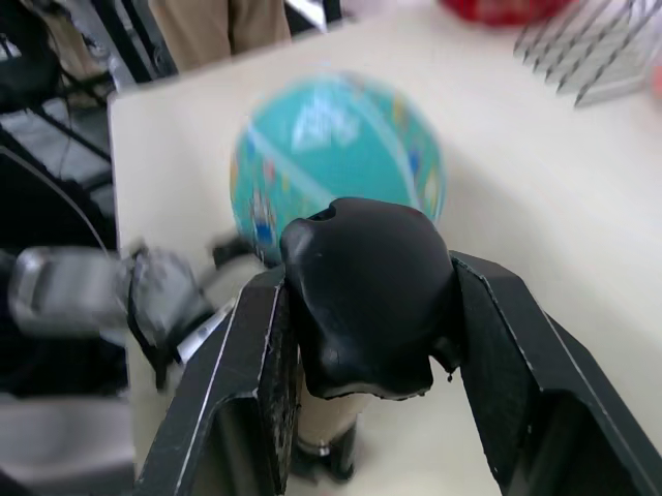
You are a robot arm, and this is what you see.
- Give me the range from the camera to the black T-handle at (x=365, y=296).
[1] 7.6 cm
[2] 11.2 cm
- [1] 7.6 cm
- Between the surface at (x=158, y=365) and the black T-handle at (x=365, y=296), what's the distance?
[1] 27.1 cm
[2] 19.1 cm
- [1] 27.1 cm
- What is the distance between the camera and the surface at (x=158, y=365)?
[1] 29.8 cm
[2] 19.0 cm
- [1] 29.8 cm
- I want to know how far the surface at (x=603, y=80) is from the camera.
[1] 116.8 cm
[2] 50.1 cm
[3] 76.5 cm
- [2] 50.1 cm
- depth from camera for the surface at (x=528, y=292)
[1] 7.1 cm
[2] 5.0 cm
- [1] 7.1 cm
- The surface at (x=518, y=50) is how far from the camera?
[1] 57.3 cm
[2] 30.1 cm
- [1] 57.3 cm
- The surface at (x=294, y=155) — depth?
[1] 47.1 cm
[2] 26.7 cm
- [2] 26.7 cm
- Distance from camera: which is greater, the surface at (x=631, y=18) or the surface at (x=335, y=255)?
[1] the surface at (x=631, y=18)
[2] the surface at (x=335, y=255)
- [1] the surface at (x=631, y=18)
